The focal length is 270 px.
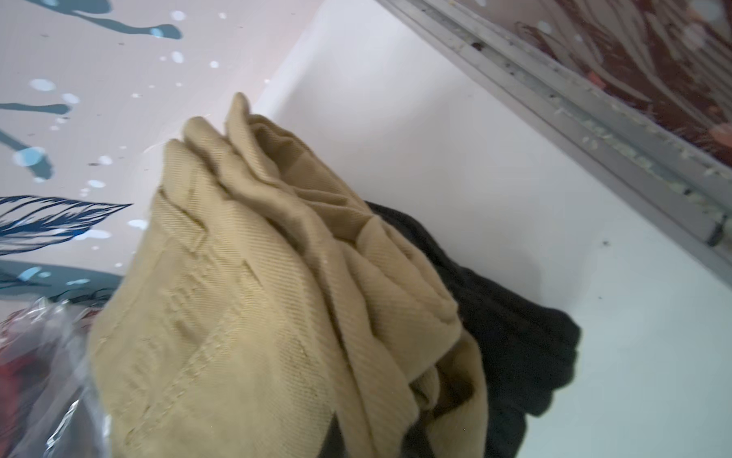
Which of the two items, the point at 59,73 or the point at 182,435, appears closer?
the point at 182,435

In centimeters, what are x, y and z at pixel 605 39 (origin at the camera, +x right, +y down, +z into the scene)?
(13.8, -10.1, 15.2)

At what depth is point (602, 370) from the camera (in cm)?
12.7

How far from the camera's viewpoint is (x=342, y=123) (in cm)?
24.6

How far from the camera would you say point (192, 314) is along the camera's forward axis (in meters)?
0.144

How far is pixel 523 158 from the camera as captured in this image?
0.160m

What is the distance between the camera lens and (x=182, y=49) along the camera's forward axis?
307mm

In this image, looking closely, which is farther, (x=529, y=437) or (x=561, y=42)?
(x=561, y=42)

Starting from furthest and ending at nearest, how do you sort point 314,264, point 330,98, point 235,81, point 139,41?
point 235,81
point 139,41
point 330,98
point 314,264

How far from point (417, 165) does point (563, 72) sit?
0.407 ft

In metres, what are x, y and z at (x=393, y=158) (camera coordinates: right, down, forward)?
(0.021, -0.051, 0.211)

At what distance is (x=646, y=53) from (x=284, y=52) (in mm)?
344

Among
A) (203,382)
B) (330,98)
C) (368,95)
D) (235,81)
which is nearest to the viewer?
(203,382)

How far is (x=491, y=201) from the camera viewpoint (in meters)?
0.166

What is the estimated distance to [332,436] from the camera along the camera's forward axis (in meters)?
0.066

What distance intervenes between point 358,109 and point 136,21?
249mm

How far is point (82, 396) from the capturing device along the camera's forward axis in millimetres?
329

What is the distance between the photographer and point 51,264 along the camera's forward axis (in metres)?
0.412

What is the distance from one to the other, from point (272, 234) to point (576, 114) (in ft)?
0.703

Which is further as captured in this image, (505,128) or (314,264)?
(505,128)

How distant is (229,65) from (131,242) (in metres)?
0.308

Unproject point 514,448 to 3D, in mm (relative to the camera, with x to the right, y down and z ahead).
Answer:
(68, 93, 124)

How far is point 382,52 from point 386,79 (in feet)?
0.089
